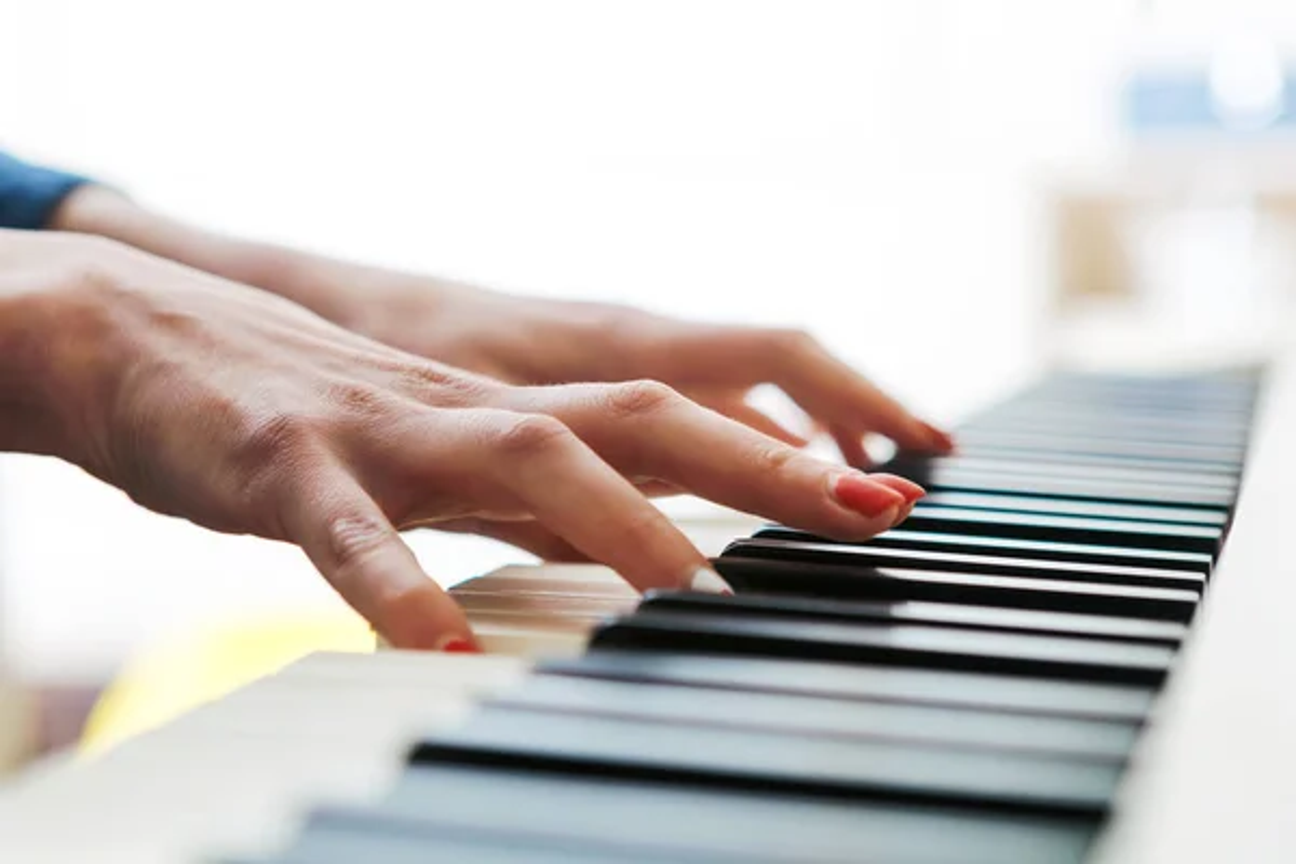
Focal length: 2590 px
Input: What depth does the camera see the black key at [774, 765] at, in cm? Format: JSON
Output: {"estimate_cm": 33.8}
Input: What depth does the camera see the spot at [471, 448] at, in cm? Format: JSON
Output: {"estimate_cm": 44.6}
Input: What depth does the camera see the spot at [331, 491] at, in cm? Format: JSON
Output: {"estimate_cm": 44.5}
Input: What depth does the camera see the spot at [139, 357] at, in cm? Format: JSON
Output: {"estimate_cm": 48.4}
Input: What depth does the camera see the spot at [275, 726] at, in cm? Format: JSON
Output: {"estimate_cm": 35.8}
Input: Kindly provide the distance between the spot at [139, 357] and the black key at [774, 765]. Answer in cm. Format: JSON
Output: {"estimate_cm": 19.3}
